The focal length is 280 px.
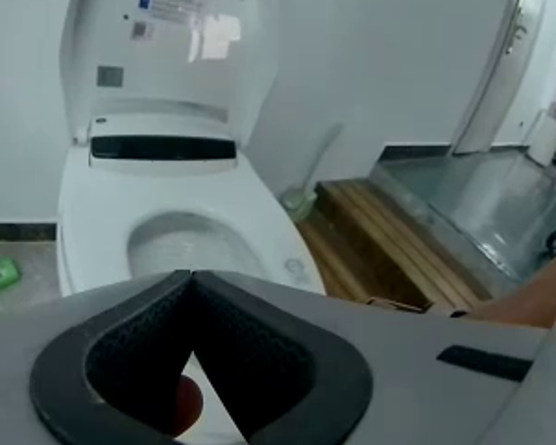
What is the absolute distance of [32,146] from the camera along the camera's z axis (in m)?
0.492

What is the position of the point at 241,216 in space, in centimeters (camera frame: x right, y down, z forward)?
(-6.7, -0.9, 52.9)

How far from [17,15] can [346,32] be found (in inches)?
34.64

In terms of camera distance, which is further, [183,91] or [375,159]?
[375,159]

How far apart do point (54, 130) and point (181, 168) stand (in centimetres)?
36.3

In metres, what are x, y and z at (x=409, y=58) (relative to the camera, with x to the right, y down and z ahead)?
(0.548, -0.582, 0.981)

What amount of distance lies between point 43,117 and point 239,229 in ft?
1.719

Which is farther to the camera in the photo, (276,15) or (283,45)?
(283,45)

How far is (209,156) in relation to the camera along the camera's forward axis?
53.1cm

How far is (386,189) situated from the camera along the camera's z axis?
4.357 ft

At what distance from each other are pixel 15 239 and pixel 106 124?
589 mm

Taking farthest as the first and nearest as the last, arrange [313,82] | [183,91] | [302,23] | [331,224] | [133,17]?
[331,224] > [313,82] > [302,23] > [183,91] > [133,17]

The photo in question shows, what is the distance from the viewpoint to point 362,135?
1131 mm

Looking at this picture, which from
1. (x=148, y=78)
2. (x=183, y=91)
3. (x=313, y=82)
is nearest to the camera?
(x=148, y=78)

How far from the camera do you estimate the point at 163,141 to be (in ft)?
1.541

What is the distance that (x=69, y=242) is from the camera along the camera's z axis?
1.087 feet

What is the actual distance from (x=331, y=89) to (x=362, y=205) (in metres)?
0.511

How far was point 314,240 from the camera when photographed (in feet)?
3.686

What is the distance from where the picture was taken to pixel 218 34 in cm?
47.3

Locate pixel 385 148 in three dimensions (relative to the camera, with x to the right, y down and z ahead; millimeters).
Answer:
(500, -312, 1296)

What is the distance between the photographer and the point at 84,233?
35.3cm

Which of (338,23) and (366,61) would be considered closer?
(338,23)

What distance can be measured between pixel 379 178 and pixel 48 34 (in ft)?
4.509
